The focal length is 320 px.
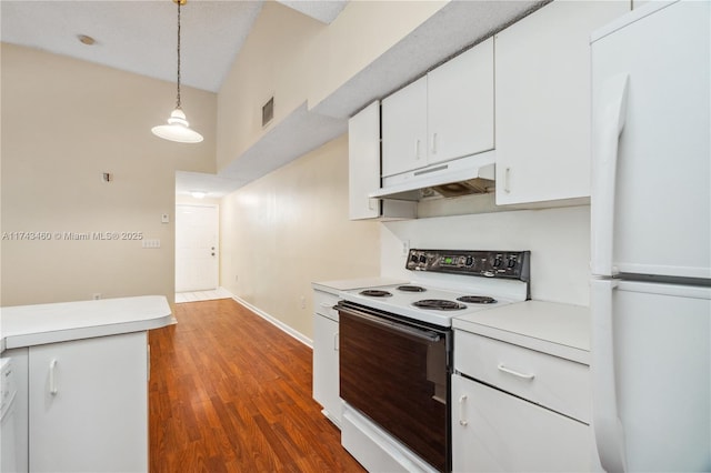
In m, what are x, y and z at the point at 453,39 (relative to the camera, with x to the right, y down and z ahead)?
(0.48, -0.96, 1.54)

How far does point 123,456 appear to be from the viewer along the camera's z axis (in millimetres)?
1272

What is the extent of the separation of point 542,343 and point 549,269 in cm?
67

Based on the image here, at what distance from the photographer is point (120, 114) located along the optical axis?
14.2 feet

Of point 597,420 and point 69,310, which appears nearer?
point 597,420

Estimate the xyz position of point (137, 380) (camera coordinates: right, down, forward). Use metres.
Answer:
(-0.89, 0.59, 1.29)

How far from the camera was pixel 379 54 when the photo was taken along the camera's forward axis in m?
1.66

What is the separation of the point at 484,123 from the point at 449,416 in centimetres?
131

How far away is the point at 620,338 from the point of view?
0.67m

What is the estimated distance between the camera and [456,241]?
2.00 m

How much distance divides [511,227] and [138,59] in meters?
4.85

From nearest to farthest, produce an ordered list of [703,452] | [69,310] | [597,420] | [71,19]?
[703,452] < [597,420] < [69,310] < [71,19]

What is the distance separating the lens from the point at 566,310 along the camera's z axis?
4.50ft

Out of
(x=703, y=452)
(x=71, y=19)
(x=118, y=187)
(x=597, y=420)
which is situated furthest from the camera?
(x=118, y=187)

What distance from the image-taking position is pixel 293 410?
7.50 feet

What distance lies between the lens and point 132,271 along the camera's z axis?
437cm

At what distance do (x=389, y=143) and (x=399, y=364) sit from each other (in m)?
1.34

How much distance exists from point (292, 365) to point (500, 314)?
232 centimetres

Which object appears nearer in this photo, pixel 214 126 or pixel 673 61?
pixel 673 61

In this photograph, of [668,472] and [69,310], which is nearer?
[668,472]

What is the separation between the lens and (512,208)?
5.45 ft

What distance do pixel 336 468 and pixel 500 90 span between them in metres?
2.10

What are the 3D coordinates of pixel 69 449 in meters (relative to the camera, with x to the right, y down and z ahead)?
(-1.07, 0.80, 1.18)
